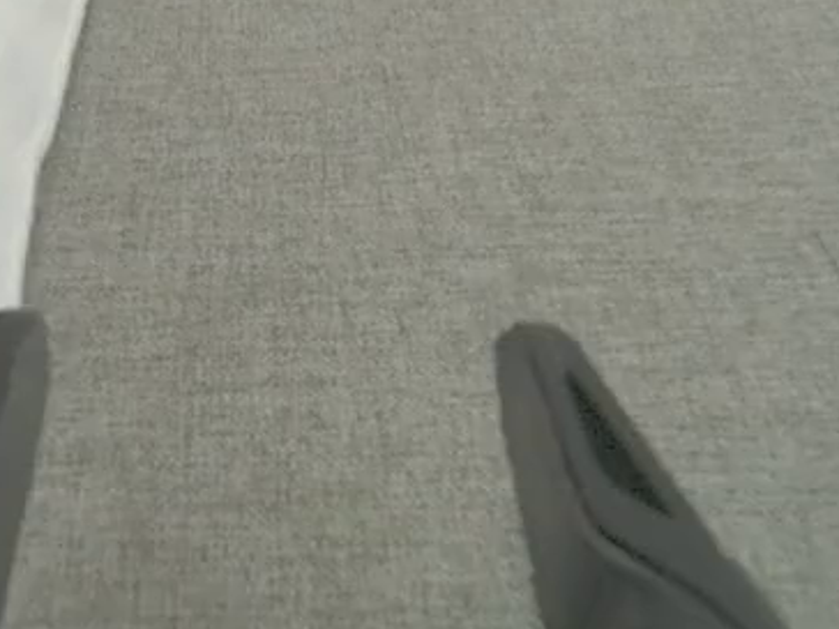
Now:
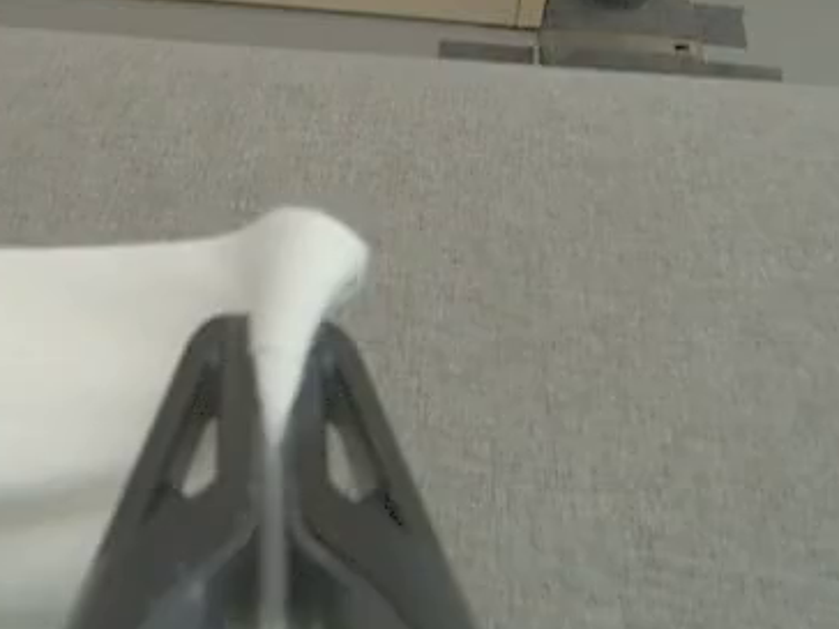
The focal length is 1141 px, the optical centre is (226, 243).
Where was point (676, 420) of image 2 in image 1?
[549, 71]
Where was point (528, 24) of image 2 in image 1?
out of view
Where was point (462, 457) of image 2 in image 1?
[281, 144]
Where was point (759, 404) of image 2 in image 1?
[648, 42]
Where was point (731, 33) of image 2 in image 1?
out of view
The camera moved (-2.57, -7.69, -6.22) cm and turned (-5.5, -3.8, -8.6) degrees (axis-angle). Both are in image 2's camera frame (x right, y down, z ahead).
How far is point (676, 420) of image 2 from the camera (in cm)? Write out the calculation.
In image 1: (549, 71)
Lens distortion: small
With the camera's turn undone = (549, 71) rotated by (5.5, 3.8, 8.6) degrees = (670, 11)
Disparity in y = 11 - 420 = -409 px
Pixels from centre = 11 - 243 = -232 px
Depth = (focal length * move down - pixels from centre * move ahead) / disparity = (1141 * (-7.69) - (-232) * (-6.22)) / (-409) = (-8774.29 - 1443.04) / (-409) = -10217.33 / (-409) = 25.0 cm
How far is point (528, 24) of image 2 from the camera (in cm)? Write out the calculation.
In image 1: out of view, so can't triangulate
Depth by eye ≈ 87.8 cm
